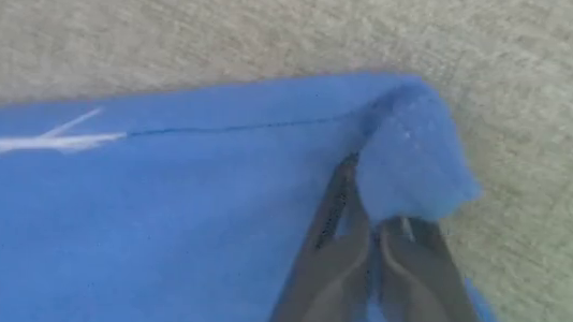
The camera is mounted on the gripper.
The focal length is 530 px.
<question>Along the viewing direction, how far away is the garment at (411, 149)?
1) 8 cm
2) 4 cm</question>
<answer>1</answer>
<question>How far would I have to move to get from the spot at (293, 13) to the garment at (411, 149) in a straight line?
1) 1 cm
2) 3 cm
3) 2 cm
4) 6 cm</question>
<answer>2</answer>
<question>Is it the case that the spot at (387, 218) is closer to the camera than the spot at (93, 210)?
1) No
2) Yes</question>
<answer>2</answer>
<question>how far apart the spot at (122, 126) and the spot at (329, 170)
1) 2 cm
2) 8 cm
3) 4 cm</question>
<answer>3</answer>
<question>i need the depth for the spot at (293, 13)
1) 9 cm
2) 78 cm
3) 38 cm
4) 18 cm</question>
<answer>1</answer>
